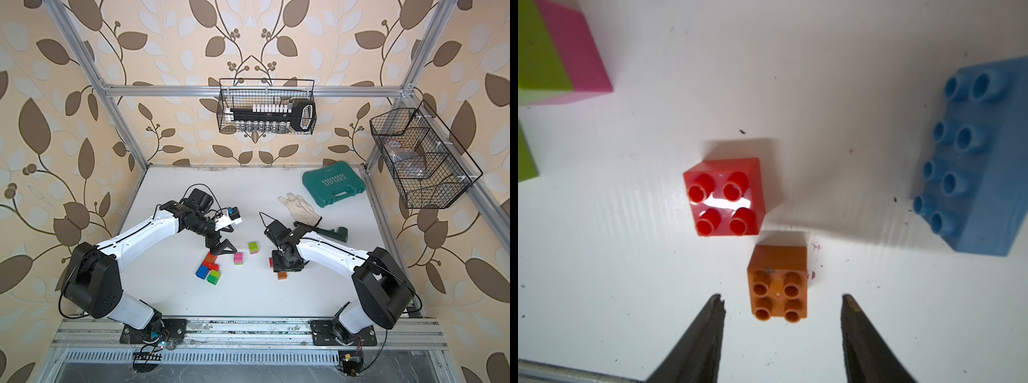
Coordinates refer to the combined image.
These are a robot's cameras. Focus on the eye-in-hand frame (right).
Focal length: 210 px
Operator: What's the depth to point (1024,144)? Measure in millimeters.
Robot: About 67mm
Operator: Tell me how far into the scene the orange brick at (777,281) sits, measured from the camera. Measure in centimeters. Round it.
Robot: About 11cm
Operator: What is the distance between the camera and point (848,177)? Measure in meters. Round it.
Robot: About 0.11m
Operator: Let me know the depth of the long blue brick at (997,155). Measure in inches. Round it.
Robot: About 3in
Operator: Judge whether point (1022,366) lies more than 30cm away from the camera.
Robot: No
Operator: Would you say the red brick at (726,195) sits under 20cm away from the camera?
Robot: Yes
